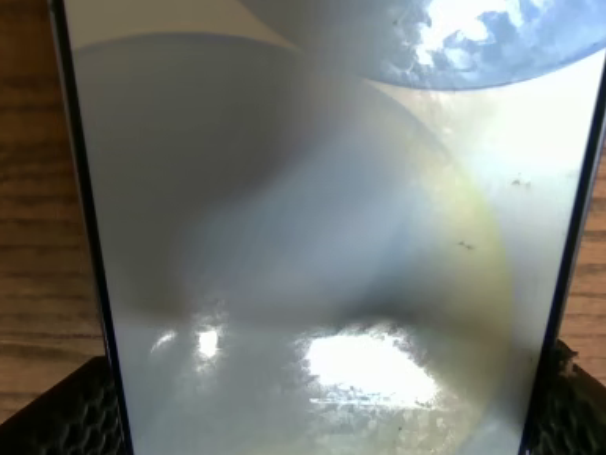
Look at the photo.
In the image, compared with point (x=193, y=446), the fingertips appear higher.
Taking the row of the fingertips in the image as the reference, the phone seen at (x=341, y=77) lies above it.
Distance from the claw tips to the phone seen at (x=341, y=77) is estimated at 5.8 centimetres.
